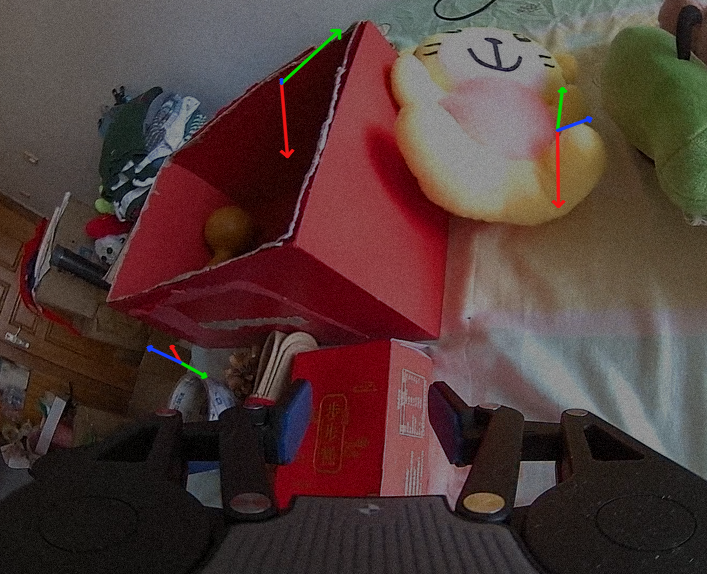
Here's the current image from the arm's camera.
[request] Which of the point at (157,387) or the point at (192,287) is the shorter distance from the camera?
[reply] Checking the point at (157,387) against the point at (192,287), the one with less depth is the point at (192,287).
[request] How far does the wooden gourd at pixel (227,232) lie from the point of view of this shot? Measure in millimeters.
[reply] The estimated depth of the wooden gourd at pixel (227,232) from the camera is 408 mm.
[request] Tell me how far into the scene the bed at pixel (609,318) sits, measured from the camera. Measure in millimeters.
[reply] The distance between the lens and the bed at pixel (609,318) is 180 mm.
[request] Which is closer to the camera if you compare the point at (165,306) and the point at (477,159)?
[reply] The point at (165,306) and the point at (477,159) differ in depth, and the closer of them is the point at (477,159).
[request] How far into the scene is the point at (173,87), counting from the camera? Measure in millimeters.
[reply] Seen from the camera, the point at (173,87) lies at a depth of 836 mm.
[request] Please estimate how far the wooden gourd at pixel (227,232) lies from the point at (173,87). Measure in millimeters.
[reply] The estimated distance from the point at (173,87) to the wooden gourd at pixel (227,232) is 693 mm.
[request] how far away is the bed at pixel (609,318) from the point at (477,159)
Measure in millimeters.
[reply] Straight-line distance, the point at (477,159) to the bed at pixel (609,318): 110 mm.
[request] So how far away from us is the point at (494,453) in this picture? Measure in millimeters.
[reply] The z-distance from the camera to the point at (494,453) is 69 mm.
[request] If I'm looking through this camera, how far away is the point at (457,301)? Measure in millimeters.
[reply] The point at (457,301) is at a depth of 245 mm.
